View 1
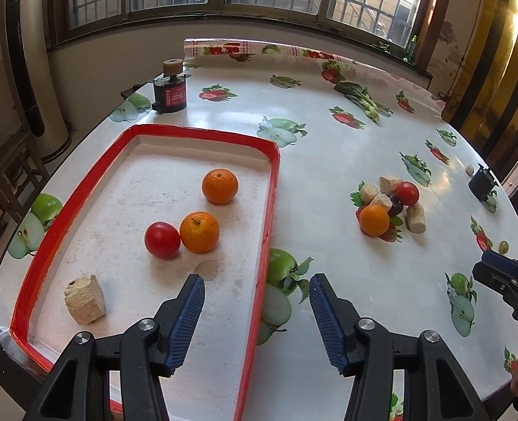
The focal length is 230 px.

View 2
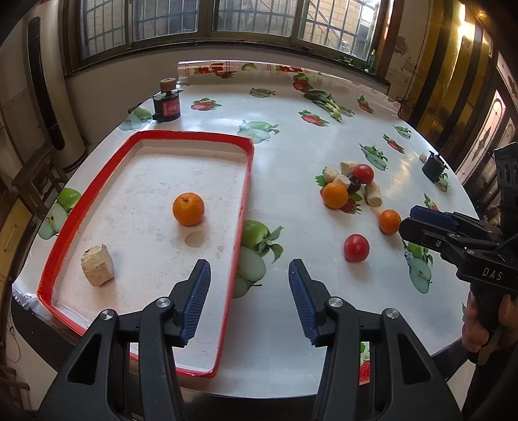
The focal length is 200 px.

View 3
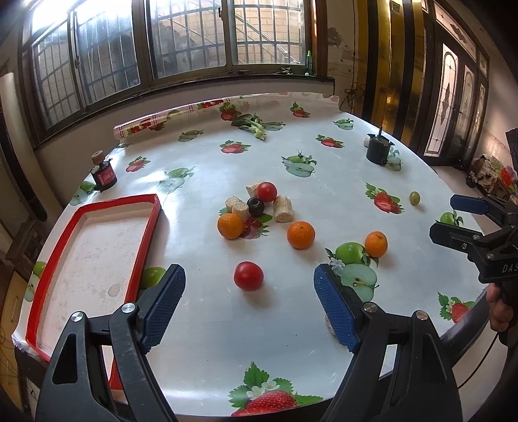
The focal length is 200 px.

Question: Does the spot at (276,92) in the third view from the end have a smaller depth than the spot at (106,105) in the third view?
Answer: Yep.

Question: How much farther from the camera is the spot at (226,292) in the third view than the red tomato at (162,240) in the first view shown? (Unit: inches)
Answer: 1.6

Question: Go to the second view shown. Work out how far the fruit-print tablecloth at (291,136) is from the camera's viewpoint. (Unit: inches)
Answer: 14.3

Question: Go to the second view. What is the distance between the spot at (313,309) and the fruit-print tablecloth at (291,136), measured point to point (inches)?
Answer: 13.8

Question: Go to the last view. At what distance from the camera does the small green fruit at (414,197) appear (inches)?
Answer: 11.4

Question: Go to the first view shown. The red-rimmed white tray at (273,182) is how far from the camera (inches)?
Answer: 9.5

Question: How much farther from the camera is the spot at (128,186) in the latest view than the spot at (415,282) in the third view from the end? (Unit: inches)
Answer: 7.3

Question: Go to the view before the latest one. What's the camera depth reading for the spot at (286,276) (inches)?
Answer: 7.6

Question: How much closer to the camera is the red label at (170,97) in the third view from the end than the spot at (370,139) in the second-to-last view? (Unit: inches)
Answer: 3.3

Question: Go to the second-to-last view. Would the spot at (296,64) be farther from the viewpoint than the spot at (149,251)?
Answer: Yep.

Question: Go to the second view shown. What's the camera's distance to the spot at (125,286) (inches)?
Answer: 6.3

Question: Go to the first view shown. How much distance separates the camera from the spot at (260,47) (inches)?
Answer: 18.9

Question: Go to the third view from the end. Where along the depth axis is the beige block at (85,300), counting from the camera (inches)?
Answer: 5.0

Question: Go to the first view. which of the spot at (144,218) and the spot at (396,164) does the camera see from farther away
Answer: spot at (396,164)

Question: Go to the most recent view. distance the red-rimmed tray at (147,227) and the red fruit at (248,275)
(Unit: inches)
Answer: 6.3

